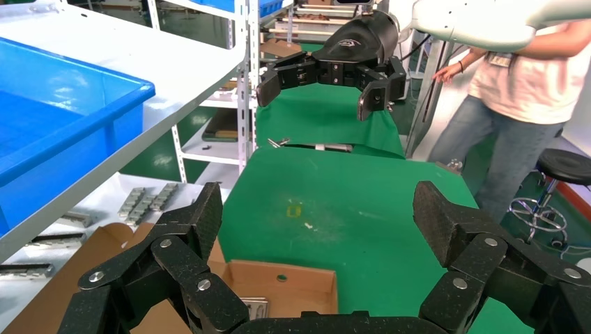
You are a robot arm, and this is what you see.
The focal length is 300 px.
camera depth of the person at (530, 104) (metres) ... 1.242
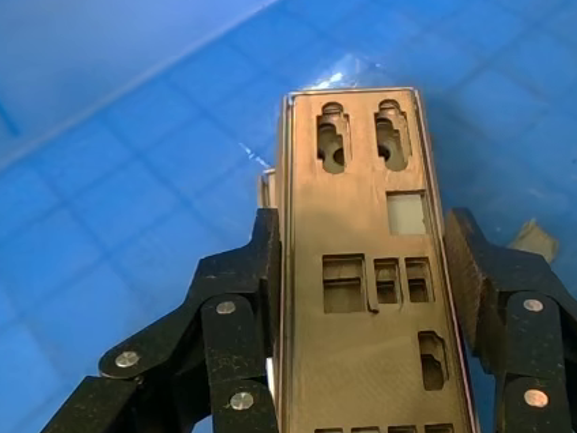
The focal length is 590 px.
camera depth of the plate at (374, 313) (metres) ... 0.151
